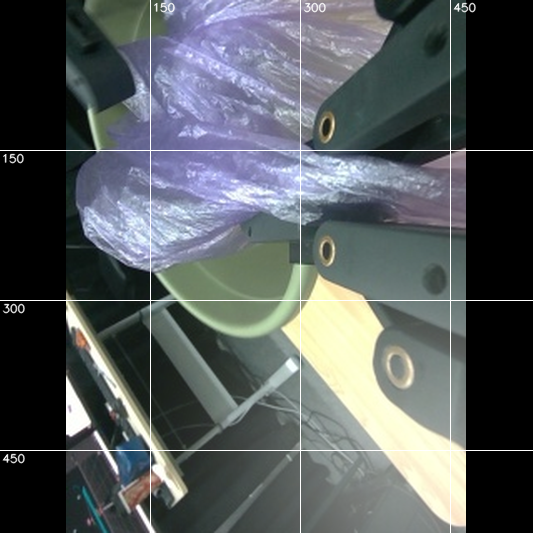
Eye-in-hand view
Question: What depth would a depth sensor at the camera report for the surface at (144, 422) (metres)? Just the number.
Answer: 1.42

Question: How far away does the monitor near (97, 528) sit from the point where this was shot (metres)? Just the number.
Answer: 1.54

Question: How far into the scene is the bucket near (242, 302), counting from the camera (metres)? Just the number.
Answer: 0.25

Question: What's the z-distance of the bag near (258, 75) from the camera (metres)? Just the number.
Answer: 0.11

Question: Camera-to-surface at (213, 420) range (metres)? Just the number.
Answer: 1.92

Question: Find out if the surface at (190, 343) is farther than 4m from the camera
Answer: Nope.

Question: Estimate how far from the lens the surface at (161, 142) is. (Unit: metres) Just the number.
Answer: 0.12

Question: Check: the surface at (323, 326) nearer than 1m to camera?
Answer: Yep.

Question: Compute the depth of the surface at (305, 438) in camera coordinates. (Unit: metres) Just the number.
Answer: 2.04

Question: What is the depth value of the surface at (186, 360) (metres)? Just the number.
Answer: 2.03

